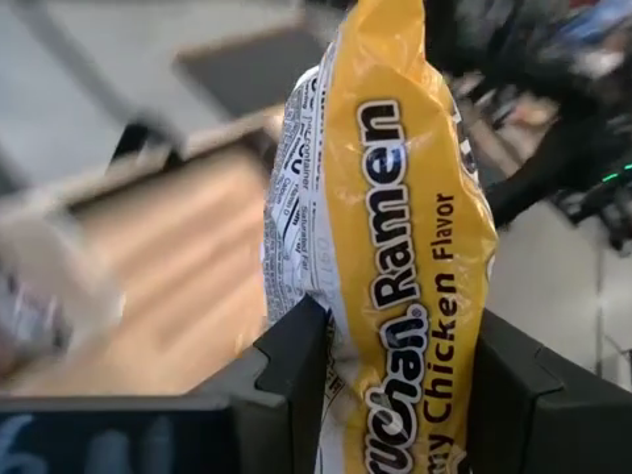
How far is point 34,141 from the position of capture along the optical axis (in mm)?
1523

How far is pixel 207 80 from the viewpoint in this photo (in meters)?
2.209

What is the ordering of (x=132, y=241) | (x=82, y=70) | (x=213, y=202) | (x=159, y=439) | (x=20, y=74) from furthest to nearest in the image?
(x=82, y=70), (x=20, y=74), (x=213, y=202), (x=132, y=241), (x=159, y=439)

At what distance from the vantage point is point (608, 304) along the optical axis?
3571 millimetres

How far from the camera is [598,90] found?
407 millimetres

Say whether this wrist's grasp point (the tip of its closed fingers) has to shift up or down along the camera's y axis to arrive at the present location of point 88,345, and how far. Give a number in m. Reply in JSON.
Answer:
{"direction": "down", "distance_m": 0.087}

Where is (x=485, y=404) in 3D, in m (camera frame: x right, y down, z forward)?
(0.031, 0.031, 0.076)

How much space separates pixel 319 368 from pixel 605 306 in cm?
428.7

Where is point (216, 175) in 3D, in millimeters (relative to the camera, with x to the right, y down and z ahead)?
(-154, -96, 685)

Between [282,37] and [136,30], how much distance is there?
3.495 ft

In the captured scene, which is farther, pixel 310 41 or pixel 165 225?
pixel 310 41

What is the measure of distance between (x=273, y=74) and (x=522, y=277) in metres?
2.196

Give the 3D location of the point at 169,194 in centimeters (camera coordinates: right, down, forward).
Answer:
(-20.4, -6.0, 61.7)

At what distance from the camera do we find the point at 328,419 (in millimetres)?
95

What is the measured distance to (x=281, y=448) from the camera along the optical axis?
5.6cm

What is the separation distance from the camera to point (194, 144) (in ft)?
2.208

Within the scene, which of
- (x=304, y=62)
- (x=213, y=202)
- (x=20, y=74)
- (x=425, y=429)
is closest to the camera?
(x=425, y=429)

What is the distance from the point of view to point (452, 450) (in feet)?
0.285

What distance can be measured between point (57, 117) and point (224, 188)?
50.52 inches

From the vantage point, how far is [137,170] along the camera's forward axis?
593 millimetres

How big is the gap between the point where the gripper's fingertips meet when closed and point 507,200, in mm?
506

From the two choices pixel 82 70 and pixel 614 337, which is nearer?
pixel 82 70

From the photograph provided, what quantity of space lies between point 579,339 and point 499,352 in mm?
3557

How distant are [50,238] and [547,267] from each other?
139.73 inches

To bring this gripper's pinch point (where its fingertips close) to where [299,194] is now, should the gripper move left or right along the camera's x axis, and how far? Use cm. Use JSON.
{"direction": "left", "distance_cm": 2.2}

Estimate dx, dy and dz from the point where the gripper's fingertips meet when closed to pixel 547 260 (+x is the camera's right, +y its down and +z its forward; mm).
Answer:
(1879, 169, 3239)

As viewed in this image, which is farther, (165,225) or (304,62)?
(304,62)
